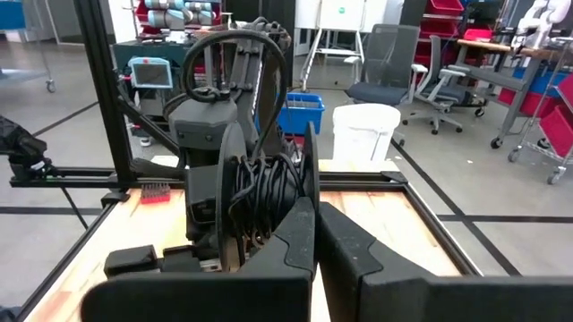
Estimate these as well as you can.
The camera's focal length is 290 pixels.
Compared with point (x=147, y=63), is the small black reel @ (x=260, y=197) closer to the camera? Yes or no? yes
